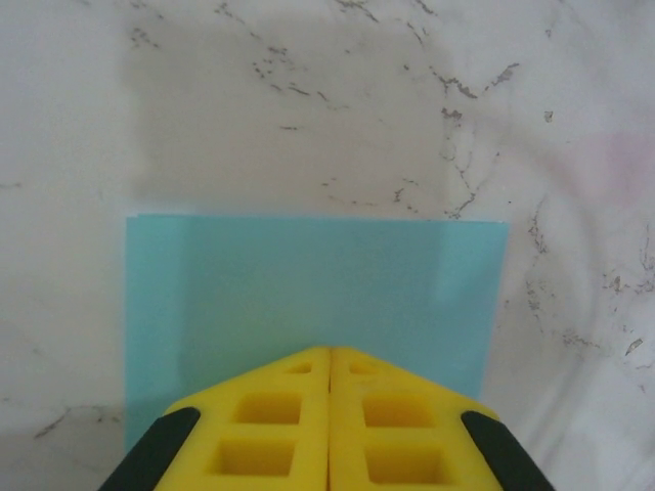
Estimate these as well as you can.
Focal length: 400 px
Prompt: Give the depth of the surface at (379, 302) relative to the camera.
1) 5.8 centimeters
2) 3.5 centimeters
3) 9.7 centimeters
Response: 3

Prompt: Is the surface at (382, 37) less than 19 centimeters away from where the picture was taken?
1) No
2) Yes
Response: 2

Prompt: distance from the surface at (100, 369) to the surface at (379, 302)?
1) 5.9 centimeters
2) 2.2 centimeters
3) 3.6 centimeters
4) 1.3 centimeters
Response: 1

